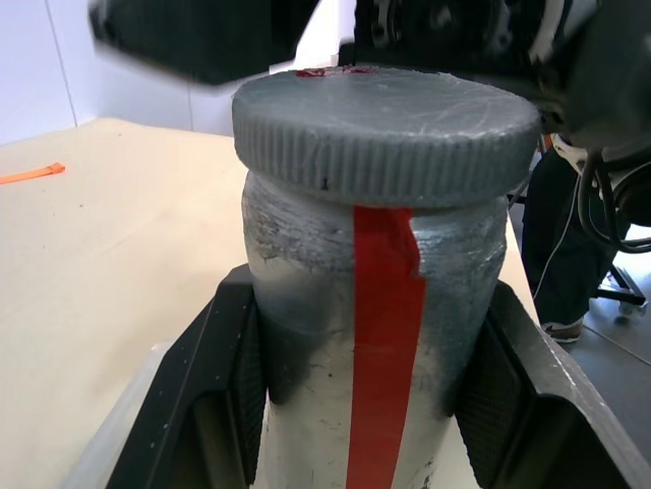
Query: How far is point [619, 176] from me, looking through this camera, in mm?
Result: 252 millimeters or so.
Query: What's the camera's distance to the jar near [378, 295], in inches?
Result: Roughly 2.3 inches from the viewpoint.
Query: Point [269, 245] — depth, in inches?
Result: Around 2.4 inches.
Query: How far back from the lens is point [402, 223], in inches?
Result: Depth: 2.1 inches.
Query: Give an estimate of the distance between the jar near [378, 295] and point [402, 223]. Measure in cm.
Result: About 1.1 centimeters apart.
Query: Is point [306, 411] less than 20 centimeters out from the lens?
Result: yes
